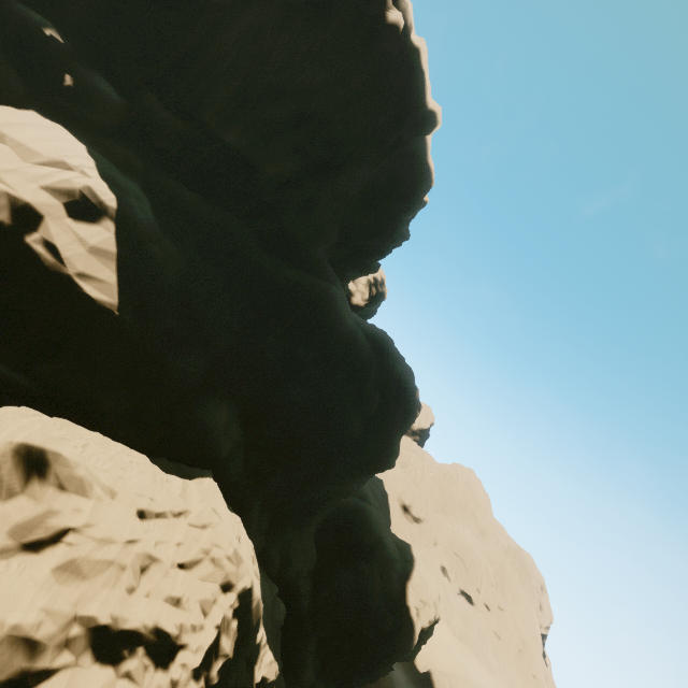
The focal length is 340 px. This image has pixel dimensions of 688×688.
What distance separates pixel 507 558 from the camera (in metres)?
68.6

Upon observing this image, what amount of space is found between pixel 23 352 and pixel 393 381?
27058 mm

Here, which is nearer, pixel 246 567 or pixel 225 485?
pixel 246 567

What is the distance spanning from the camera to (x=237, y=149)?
88.5ft

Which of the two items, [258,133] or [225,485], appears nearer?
[225,485]

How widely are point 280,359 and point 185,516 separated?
16.3 m

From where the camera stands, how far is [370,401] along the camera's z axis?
97.9 feet

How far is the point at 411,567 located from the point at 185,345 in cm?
3209

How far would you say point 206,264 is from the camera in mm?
23172

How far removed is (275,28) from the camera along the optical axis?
21641 millimetres

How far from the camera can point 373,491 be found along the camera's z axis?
47531mm

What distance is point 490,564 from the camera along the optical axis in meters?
66.4

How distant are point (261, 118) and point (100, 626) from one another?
1151 inches

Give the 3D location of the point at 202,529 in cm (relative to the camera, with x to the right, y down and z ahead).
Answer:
(-545, 715, 1327)

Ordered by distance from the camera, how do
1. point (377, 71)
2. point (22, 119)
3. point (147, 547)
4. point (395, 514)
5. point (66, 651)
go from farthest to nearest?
point (395, 514) → point (377, 71) → point (22, 119) → point (147, 547) → point (66, 651)

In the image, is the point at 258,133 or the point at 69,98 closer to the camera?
the point at 69,98

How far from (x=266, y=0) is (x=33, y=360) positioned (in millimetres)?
24120

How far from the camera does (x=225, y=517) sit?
45.2 ft

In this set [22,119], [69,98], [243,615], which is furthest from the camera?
[69,98]

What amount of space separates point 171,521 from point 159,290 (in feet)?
39.7

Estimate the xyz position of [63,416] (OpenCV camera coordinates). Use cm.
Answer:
(-1408, 365, 1730)

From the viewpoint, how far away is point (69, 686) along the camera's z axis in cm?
906

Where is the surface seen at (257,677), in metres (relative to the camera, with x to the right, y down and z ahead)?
(-4.22, 16.28, 16.78)
